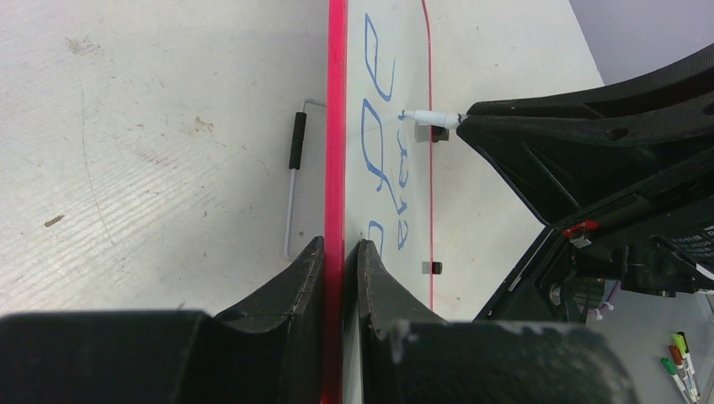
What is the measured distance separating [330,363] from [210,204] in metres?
0.224

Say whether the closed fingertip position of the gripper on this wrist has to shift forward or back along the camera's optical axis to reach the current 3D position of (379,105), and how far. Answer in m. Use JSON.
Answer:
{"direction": "forward", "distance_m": 0.030}

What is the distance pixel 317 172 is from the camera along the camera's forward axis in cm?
35.0

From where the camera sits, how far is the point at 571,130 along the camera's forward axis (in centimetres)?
17.6

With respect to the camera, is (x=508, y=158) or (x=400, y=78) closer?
(x=508, y=158)

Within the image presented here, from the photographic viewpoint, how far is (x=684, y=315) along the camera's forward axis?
721 millimetres

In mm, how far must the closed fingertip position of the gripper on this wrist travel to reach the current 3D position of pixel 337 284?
30

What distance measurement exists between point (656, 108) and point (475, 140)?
8.4 cm

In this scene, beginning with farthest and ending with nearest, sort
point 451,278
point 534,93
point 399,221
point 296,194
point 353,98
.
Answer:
1. point 534,93
2. point 451,278
3. point 296,194
4. point 399,221
5. point 353,98

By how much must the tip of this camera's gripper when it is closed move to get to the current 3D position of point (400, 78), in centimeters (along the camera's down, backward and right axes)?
(-10.1, -8.8, 3.5)

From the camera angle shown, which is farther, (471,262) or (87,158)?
(471,262)

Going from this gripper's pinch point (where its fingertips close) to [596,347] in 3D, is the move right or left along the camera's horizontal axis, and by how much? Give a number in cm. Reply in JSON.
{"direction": "right", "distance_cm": 2.7}

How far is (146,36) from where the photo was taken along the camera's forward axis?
28.4 cm

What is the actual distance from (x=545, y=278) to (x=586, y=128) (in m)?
0.390

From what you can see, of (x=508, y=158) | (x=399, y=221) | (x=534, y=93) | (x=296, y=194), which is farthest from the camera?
(x=534, y=93)

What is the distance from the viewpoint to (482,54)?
0.468 metres

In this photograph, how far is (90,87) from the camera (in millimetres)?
265

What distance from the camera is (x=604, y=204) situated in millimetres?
178

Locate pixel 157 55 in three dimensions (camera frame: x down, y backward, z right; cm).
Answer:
(-12.0, -28.7, -15.7)

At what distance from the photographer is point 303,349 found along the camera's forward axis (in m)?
0.082

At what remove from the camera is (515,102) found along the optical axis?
0.206m

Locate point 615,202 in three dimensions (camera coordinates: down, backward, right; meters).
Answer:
(-0.002, -0.173, 0.125)

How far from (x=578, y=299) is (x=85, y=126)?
0.630 meters

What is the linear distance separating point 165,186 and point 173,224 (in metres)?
0.031

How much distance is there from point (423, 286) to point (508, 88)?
0.310 m

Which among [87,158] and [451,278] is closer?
[87,158]

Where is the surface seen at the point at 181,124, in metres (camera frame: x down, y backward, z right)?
(-0.066, -0.294, -0.141)
